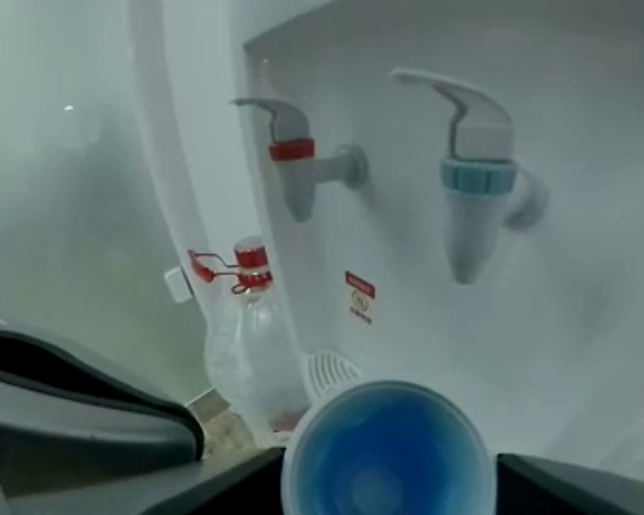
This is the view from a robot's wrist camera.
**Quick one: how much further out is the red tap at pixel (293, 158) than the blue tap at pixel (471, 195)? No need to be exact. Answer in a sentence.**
Seen from the camera, the red tap at pixel (293, 158) lies further off than the blue tap at pixel (471, 195) by about 77mm.

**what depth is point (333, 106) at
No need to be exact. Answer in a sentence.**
The distance between the lens and point (333, 106) is 173mm.

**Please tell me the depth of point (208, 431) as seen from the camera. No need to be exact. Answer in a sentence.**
The distance from the camera to point (208, 431) comes out to 711mm.

